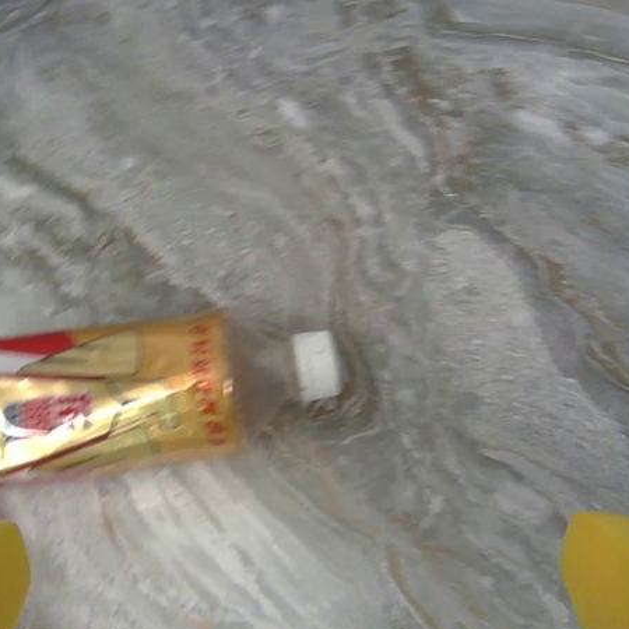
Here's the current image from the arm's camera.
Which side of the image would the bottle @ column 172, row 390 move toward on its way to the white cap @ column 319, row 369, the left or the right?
right
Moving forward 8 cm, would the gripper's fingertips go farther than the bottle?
no
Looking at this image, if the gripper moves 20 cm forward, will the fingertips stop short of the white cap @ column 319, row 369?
no
